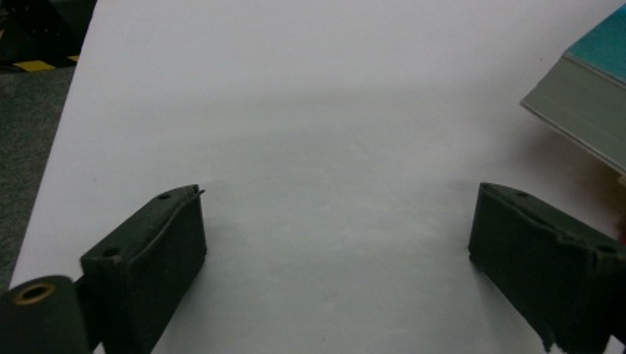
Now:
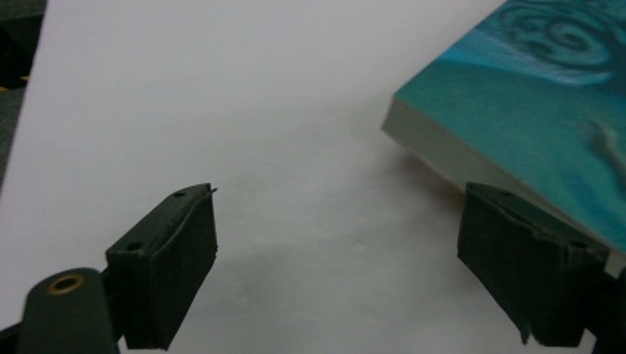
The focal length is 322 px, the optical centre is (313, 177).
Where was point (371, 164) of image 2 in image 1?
[484, 151]
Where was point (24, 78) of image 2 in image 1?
[72, 59]
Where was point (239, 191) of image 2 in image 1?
[324, 170]
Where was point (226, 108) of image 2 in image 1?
[306, 74]
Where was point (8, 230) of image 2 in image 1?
[57, 194]
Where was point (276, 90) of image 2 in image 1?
[364, 58]
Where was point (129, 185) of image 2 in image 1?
[193, 153]
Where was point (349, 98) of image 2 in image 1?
[452, 72]
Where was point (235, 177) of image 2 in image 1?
[319, 154]
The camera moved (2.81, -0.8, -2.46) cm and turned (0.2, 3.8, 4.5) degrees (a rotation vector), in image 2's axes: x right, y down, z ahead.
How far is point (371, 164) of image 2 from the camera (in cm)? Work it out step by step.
Match in image 1: (484, 151)
Lens distortion: small
With the camera's turn undone = (484, 151) rotated by (-0.2, -3.8, -4.5) degrees = (455, 141)
Parallax in x = 455 - 371 = 84 px
Pixels from centre = 455 - 313 = 142 px
Depth = (focal length * move right - pixels from centre * move ahead) / parallax = (322 * 2.81 - 142 * (-2.46)) / 84 = (904.82 - (-349.32)) / 84 = 1254.14 / 84 = 14.9 cm
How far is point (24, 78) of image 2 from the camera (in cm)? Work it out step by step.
Match in image 1: (72, 59)
Lens distortion: small
With the camera's turn undone = (72, 59) rotated by (-0.2, -3.8, -4.5) degrees = (28, 75)
Parallax in x = 28 - 24 = 4 px, too small to triangulate
Estimated depth ~ 96.1 cm
